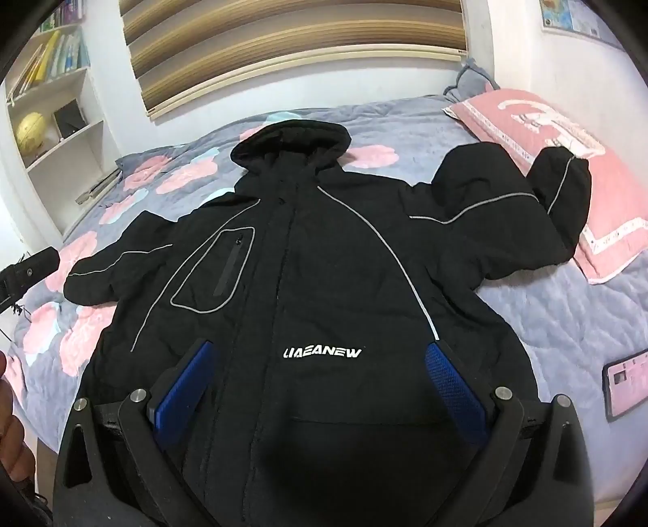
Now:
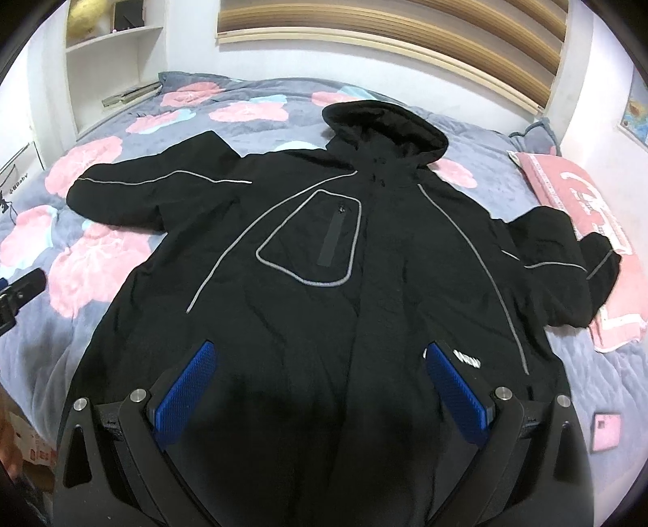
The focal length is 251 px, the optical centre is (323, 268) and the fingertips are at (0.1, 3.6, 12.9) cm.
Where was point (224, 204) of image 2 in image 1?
[154, 269]
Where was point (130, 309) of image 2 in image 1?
[101, 359]
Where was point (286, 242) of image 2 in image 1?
[193, 285]
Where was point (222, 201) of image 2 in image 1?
[152, 267]
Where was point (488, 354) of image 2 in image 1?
[380, 341]
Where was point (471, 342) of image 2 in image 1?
[355, 333]
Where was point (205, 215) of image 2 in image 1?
[138, 282]
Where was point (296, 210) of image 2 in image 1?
[203, 255]
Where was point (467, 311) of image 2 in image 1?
[355, 300]
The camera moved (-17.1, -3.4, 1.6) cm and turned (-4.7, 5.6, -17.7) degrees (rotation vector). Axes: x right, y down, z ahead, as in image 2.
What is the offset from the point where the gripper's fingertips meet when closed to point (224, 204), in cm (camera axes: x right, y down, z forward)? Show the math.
Match in image 1: (154, 269)
Lens distortion: too large to triangulate
Depth by eye ≈ 30.4 cm
Right of the camera ≈ -12.9 cm
Down from the camera ≈ -8.4 cm
Offset = (right, down, depth) - fingertips = (-12.9, -8.4, 30.4) - (0.1, 3.6, 12.9) = (-13.0, -12.0, 17.5) cm
Would closing now pinch that exact spot? no
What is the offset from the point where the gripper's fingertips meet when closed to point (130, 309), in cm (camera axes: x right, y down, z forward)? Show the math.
Match in image 1: (101, 359)
Lens distortion: too large to triangulate
Depth by eye ≈ 19.0 cm
Right of the camera ≈ -18.9 cm
Down from the camera ≈ 4.0 cm
Offset = (right, down, depth) - fingertips = (-18.9, 4.0, 19.0) - (0.1, 3.6, 12.9) = (-19.0, 0.4, 6.1) cm
Would closing now pinch that exact spot? no
